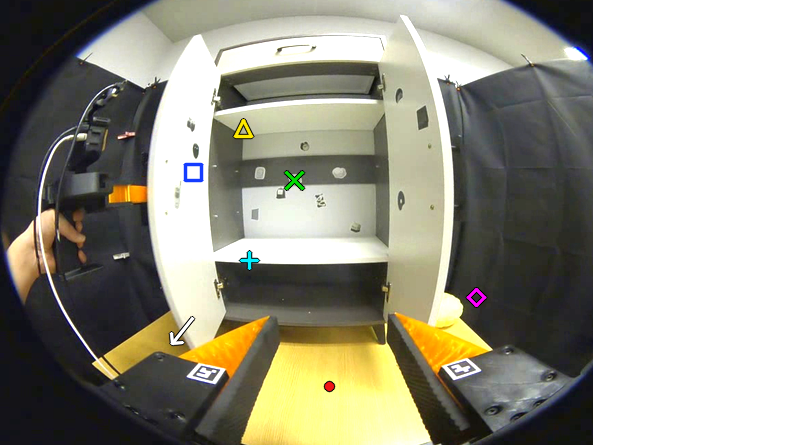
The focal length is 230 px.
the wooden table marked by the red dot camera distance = 7.4 in
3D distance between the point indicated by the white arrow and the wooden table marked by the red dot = 10.0 in
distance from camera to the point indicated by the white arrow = 10.5 in
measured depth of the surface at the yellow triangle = 13.3 in
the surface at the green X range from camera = 15.0 in
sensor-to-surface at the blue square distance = 9.2 in
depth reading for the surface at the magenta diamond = 15.3 in
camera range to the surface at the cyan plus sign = 11.1 in
